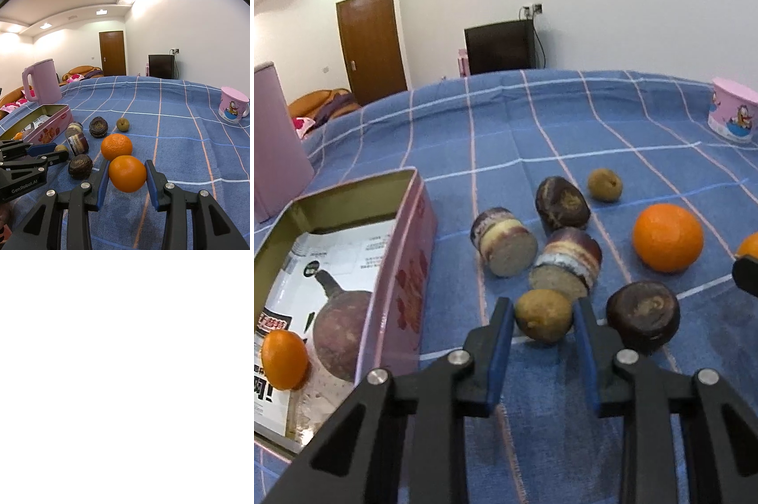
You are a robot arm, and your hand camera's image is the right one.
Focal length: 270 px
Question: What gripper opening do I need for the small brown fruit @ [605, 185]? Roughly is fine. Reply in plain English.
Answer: 3 cm or so.

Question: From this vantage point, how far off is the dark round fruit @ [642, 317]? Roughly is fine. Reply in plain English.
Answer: 12 cm or so.

